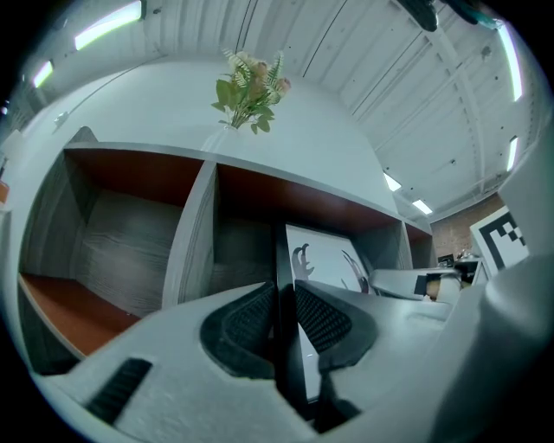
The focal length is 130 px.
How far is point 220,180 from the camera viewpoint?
0.129 m

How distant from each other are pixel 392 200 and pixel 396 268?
0.457m

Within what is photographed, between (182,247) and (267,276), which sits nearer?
(182,247)

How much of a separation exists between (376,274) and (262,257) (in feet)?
0.562

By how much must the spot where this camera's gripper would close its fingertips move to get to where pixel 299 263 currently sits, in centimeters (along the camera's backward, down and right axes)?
(-2.5, -0.6, 1.1)

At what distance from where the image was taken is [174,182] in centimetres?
13.1

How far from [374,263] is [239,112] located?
40.3 cm

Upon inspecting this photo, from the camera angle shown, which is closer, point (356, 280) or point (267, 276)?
point (356, 280)

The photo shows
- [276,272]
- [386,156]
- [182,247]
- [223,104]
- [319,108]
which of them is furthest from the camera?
[386,156]

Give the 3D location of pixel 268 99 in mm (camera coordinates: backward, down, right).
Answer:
(-197, -232, -23)

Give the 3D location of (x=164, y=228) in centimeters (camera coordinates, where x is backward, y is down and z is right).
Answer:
(-17.6, 1.6, -19.6)

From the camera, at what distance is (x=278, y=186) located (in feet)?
0.447

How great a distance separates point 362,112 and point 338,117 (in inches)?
41.70

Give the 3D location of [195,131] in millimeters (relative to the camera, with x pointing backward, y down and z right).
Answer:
(-259, -222, -217)

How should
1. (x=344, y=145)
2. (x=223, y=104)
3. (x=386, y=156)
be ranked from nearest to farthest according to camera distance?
(x=223, y=104)
(x=344, y=145)
(x=386, y=156)

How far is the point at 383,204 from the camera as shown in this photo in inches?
16.73

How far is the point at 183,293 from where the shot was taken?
0.073 metres

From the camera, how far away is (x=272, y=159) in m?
0.303

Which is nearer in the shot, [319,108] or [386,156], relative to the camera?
[319,108]

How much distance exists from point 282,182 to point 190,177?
0.334ft

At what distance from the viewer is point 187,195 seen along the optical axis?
0.162 meters

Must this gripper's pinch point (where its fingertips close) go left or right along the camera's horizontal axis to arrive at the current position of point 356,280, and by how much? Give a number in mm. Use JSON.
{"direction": "right", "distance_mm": 86}

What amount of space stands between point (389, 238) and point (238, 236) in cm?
28.1

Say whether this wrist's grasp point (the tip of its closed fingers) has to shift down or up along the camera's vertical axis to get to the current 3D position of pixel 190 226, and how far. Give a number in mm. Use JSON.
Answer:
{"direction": "up", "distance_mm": 49}

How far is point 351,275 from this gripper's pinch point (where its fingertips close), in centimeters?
8.8

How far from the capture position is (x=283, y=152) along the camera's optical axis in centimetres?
32.6

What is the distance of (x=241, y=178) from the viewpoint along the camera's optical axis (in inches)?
4.97
